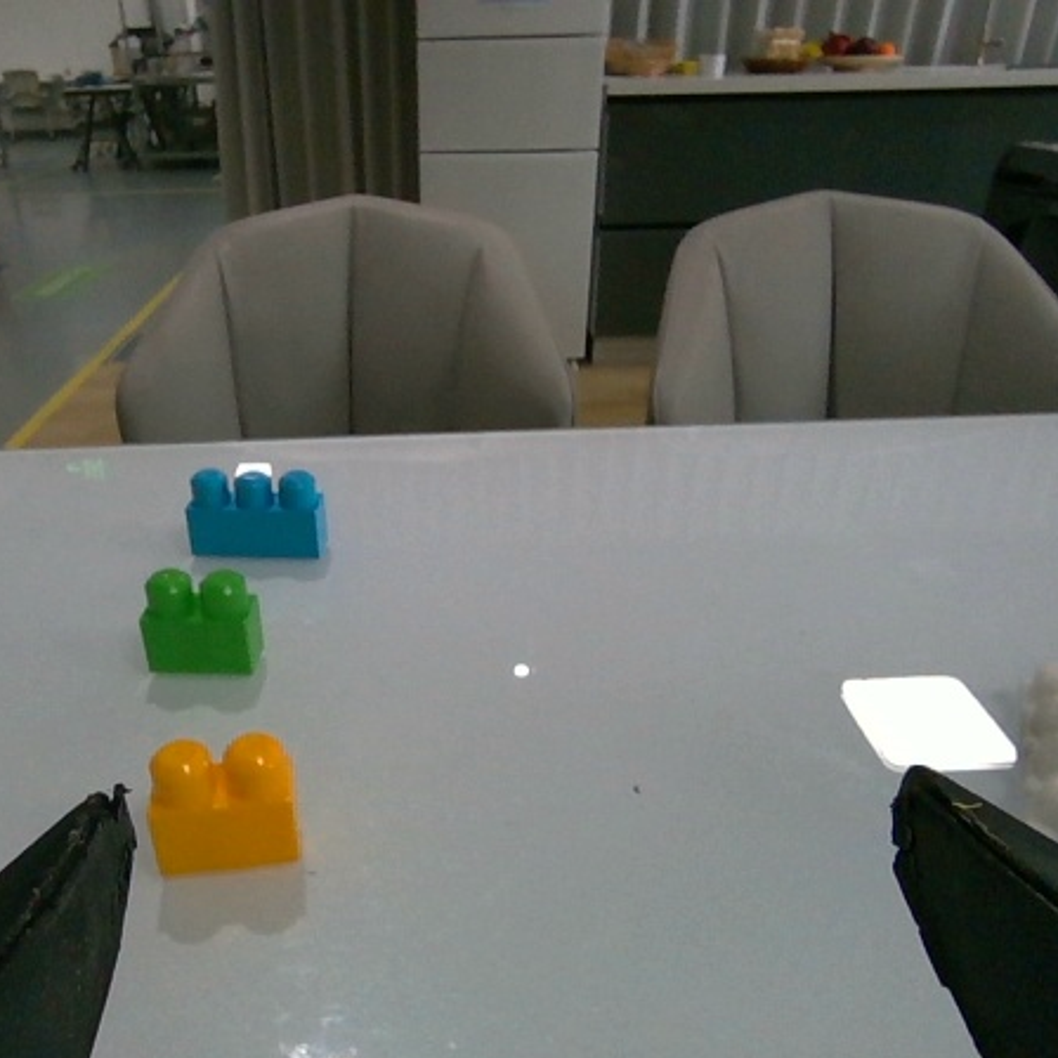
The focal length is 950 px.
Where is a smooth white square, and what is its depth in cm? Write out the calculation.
Position in the image: (926, 721)
Opposite edges: (858, 723), (997, 723)
Span in pixels = 997 - 858 = 139 px
Actual span: about 7.0 cm
Distance from the camera = focal length * actual span / span in pixels = 950 * 7.0 / 139 = 47.8 cm
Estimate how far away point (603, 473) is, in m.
0.805
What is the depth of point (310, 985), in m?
0.370
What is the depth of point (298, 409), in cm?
107.5
